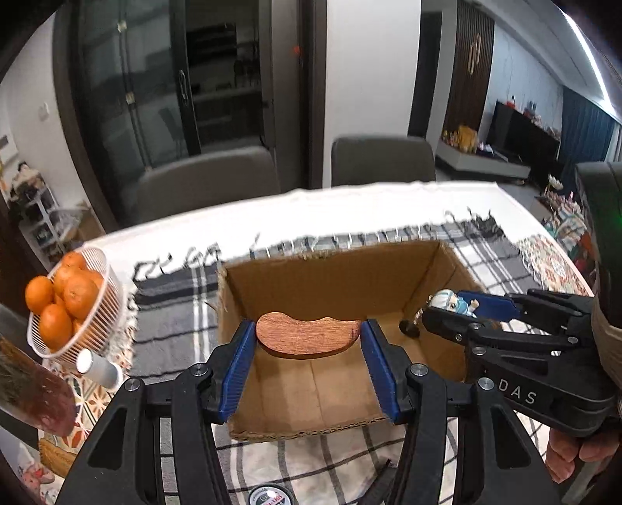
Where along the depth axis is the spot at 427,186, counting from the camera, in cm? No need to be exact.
Roughly 62 cm.
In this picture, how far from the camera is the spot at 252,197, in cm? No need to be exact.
It's roughly 56 cm from the lens.
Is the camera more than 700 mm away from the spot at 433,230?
no
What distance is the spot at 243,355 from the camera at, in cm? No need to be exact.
Maybe 9 cm.
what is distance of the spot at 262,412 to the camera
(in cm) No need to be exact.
24 cm, roughly.
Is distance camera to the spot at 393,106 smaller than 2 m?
yes
